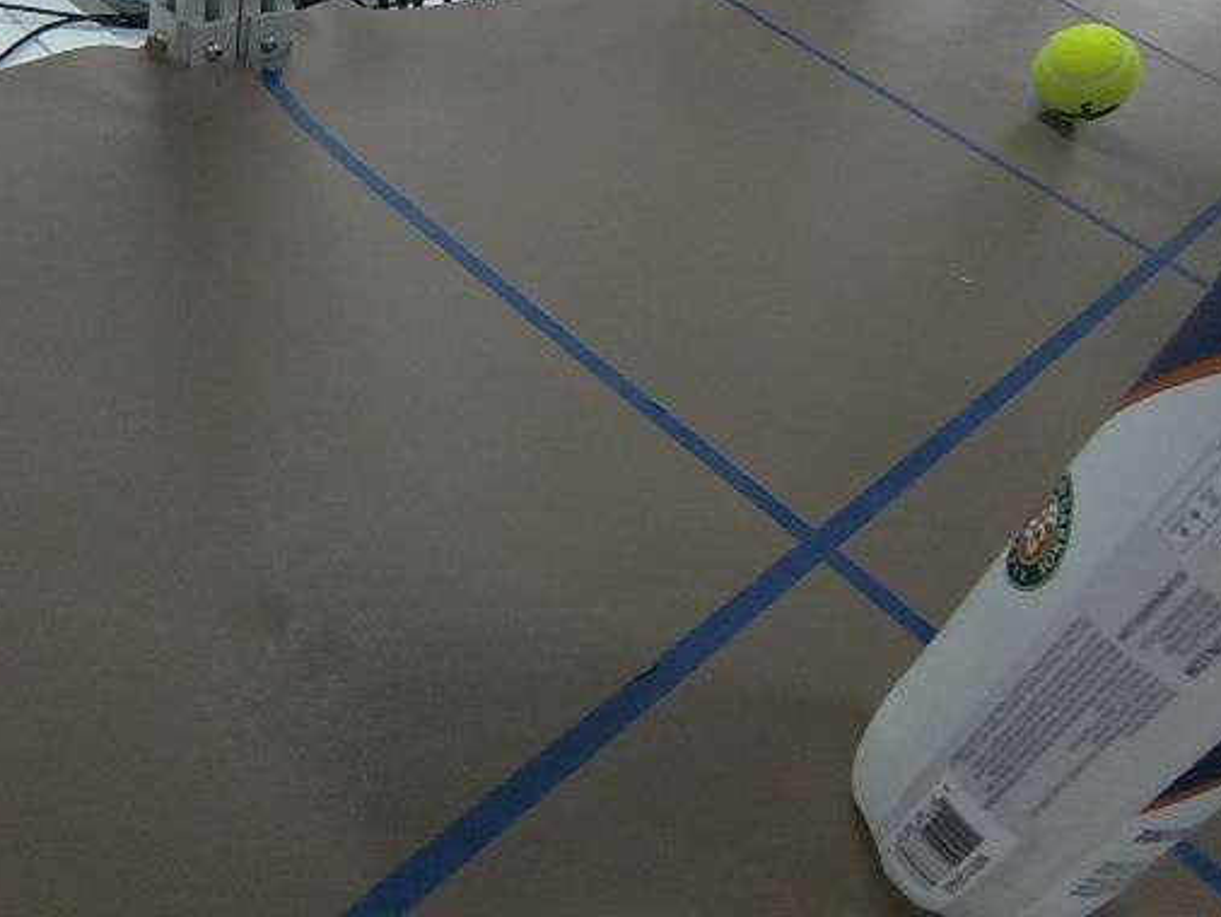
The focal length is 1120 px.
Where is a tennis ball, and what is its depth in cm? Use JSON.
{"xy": [1089, 61], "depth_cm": 76.8}
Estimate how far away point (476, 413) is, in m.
0.42
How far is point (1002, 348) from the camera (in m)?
0.55
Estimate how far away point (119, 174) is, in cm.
47.8
